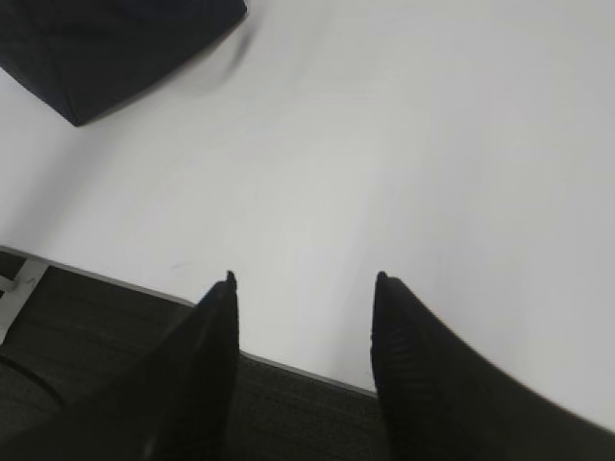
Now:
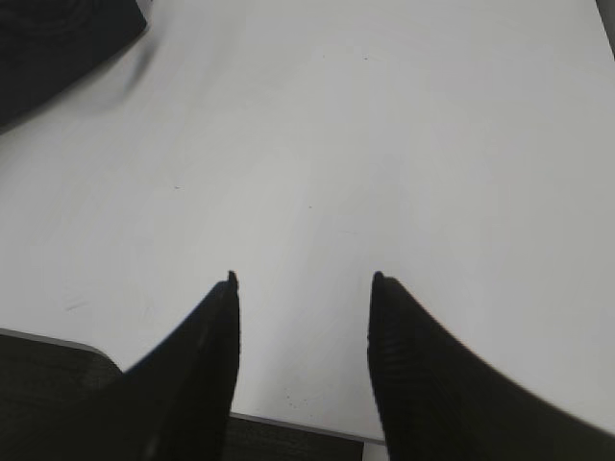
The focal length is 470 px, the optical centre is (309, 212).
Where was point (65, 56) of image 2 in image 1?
[176, 40]
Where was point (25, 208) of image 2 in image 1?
[138, 178]
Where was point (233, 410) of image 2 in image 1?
[309, 373]
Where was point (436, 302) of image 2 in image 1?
[513, 295]
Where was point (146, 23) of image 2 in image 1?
[246, 9]
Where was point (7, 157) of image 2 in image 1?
[123, 130]
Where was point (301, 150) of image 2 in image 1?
[386, 136]
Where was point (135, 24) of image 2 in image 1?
[237, 10]
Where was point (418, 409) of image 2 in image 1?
on the gripper
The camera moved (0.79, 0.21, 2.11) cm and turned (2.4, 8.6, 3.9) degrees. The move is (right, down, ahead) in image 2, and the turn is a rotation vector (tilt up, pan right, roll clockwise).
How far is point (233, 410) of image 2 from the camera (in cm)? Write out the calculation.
In image 1: (309, 373)
Lens distortion: small
Without the rotation = (309, 373) rotated by (-2.4, -8.6, -3.9) degrees = (249, 399)
Parallax in x = 249 - 233 = 16 px
Pixels from centre = 249 - 309 = -60 px
Depth = (focal length * move right - pixels from centre * move ahead) / parallax = (470 * 0.79 - (-60) * 2.11) / 16 = (371.3 - (-126.6)) / 16 = 497.9 / 16 = 31.1 cm
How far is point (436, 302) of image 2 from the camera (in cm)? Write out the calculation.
In image 1: (513, 295)
Lens distortion: small
Without the rotation = (513, 295) rotated by (-2.4, -8.6, -3.9) degrees = (440, 299)
Parallax in x = 440 - 436 = 4 px, too small to triangulate
Depth ≈ 36.3 cm
